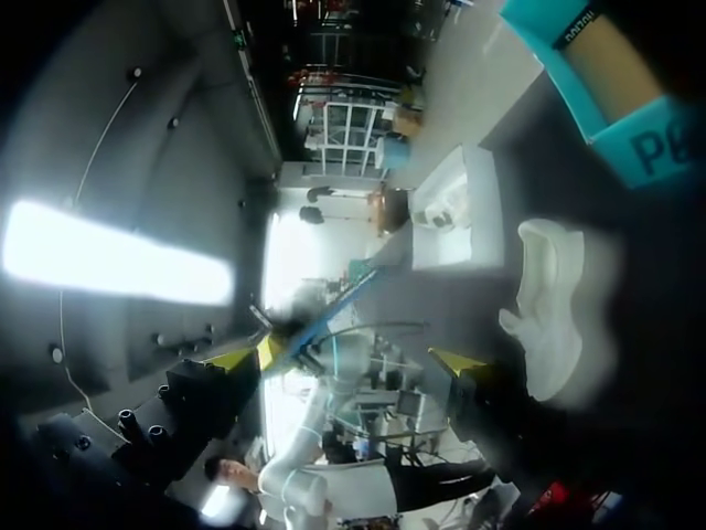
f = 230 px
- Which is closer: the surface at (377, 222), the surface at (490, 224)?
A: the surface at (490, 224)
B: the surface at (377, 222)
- A
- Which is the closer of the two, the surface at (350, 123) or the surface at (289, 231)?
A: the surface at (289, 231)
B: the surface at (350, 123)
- B
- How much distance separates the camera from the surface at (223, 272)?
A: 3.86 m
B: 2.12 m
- A
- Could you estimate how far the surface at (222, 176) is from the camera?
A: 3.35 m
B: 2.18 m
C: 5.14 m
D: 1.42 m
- A
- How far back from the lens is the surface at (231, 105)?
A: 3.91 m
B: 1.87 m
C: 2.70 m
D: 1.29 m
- C
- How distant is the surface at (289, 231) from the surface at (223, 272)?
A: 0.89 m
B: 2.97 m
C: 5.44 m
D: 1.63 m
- D
